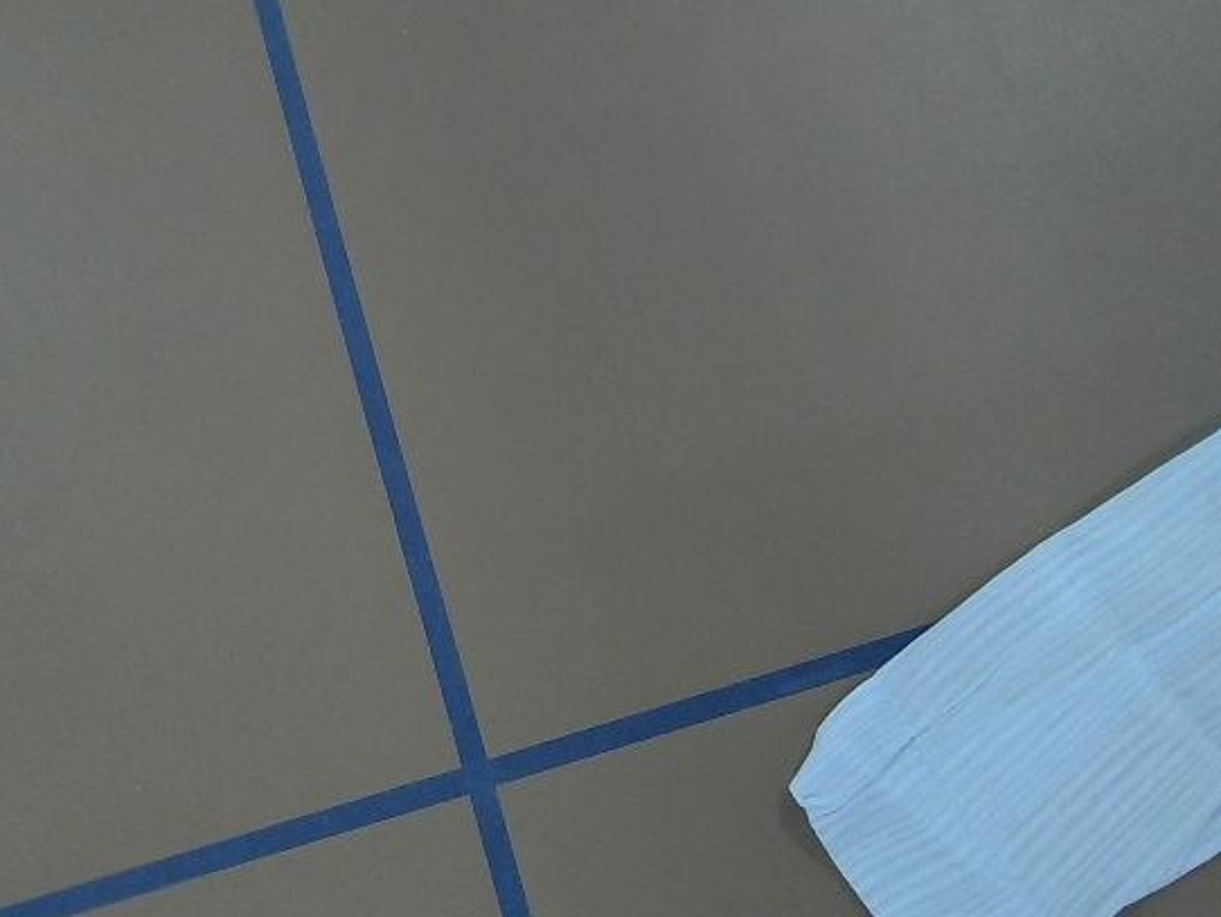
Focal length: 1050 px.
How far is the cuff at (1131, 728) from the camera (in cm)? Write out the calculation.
Real span ~ 12.3 cm
Edge pixels: (1018, 561), (1216, 854)
Apparent span = sqrt((1216 - 1018)**2 + (854 - 561)**2) = 354 px
Distance = focal length * real span / apparent span = 1050 * 12.3 / 354 = 36.5 cm
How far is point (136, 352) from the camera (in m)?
0.420
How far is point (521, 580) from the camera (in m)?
0.399
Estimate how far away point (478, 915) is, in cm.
37.9
